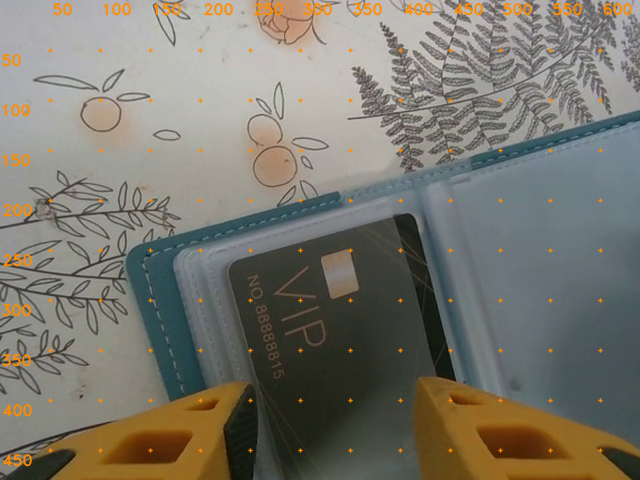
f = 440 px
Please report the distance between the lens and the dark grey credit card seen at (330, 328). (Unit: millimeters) 109 mm.
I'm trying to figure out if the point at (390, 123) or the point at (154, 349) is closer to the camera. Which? The point at (154, 349).
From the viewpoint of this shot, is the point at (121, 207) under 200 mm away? Yes.
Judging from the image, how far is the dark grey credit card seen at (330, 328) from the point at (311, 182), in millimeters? 41 mm.
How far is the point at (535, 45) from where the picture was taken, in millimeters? 173 mm.
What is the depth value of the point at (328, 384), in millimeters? 108 mm.
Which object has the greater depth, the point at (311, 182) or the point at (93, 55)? The point at (311, 182).
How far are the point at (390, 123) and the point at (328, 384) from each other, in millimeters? 81 mm.
